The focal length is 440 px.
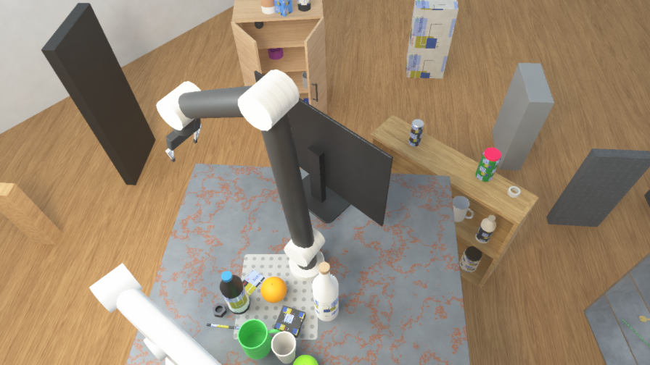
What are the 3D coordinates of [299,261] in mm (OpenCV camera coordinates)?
(-82, 252, 1398)

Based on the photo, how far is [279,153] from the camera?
1039 mm

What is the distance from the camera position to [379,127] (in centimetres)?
214.0

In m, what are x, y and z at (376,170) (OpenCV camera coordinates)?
(0.153, -0.036, 1.314)

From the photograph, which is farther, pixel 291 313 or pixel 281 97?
pixel 291 313

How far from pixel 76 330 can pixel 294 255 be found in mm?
1507

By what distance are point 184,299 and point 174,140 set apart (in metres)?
0.540

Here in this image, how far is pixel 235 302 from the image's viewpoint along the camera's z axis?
4.410ft

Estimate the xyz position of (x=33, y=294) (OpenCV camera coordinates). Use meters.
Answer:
(-1.545, 0.594, 2.337)

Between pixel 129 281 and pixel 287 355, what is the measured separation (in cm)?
50.4

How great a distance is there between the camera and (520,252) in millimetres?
2409

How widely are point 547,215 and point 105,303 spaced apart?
2.358 m

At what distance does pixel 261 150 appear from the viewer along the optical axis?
292.4cm

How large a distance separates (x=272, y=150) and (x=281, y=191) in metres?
0.157

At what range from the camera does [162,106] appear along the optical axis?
1161 millimetres

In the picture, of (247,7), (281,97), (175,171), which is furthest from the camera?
(175,171)

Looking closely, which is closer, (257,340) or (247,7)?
(257,340)

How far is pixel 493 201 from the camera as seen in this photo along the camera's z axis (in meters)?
1.856

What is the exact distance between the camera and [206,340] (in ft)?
4.511

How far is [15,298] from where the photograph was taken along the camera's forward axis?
91.63 inches

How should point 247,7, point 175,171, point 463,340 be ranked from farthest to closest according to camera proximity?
point 175,171
point 247,7
point 463,340

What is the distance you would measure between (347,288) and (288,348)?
27.1 cm
